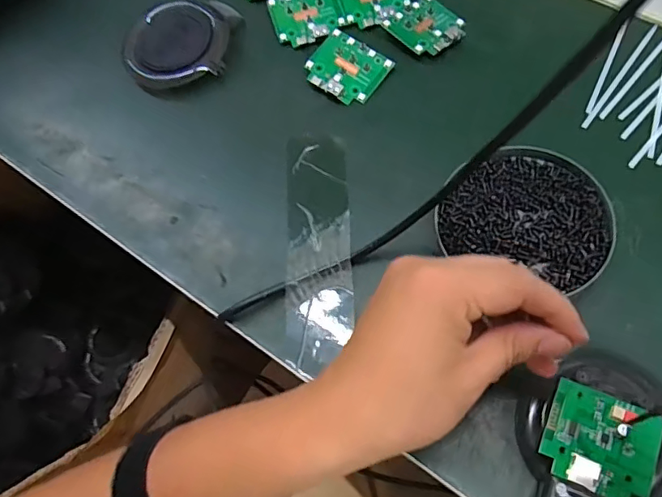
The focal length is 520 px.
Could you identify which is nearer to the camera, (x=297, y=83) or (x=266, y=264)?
(x=266, y=264)

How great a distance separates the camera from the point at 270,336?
1.098ft

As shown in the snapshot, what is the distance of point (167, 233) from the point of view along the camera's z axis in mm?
385

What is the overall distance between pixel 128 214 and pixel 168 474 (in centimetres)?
20.2

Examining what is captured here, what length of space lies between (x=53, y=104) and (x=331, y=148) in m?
0.24

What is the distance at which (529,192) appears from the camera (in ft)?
1.10

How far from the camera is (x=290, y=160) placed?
39.3cm

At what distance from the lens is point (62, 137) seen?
438 millimetres

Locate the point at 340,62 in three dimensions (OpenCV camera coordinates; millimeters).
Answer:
(9, -148, 419)

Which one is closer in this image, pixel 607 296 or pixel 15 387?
pixel 607 296

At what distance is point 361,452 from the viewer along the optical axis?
0.736ft

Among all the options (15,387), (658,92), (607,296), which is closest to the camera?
(607,296)

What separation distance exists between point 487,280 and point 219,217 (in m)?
0.22

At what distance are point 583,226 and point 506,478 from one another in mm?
162

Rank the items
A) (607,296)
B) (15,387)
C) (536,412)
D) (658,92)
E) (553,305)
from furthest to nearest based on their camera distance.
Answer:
(15,387) > (658,92) > (607,296) > (536,412) > (553,305)

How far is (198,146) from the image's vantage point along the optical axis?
0.41 meters

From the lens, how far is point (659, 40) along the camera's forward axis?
396 mm

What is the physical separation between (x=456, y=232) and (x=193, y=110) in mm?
235

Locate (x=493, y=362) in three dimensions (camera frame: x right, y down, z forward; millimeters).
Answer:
(76, 53, 233)

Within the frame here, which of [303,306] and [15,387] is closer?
[303,306]

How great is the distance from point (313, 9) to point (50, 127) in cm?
23.5

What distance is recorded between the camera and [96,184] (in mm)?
412

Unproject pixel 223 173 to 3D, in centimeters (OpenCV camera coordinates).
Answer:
(-7.8, -5.5, 39.7)
